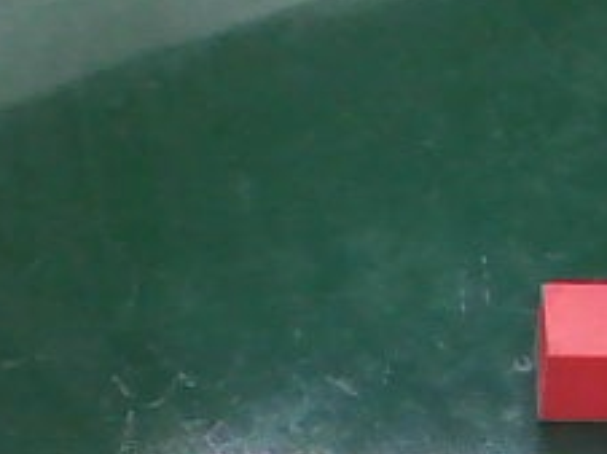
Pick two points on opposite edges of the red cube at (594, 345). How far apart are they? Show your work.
Physical size ≈ 4.7 cm
Endpoints: (594, 283), (594, 420)
Apparent size = 420 − 283 = 137 px
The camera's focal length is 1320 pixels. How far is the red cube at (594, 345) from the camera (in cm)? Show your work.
Distance = focal length × physical size ÷ apparent size = 1320 × 4.7 ÷ 137 = 45.3 cm
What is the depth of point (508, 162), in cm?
55.4
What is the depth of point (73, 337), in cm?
48.4
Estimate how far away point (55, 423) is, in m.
0.457
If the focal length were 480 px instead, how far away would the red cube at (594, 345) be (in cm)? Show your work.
Distance = focal length × physical size ÷ apparent size = 480 × 4.7 ÷ 137 = 16.5 cm
